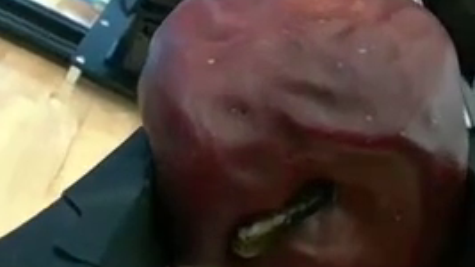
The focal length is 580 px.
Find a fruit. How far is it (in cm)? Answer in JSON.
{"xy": [301, 82], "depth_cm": 8.2}
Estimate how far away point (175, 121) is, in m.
0.084
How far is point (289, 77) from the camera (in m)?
0.083
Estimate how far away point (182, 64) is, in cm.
8.8
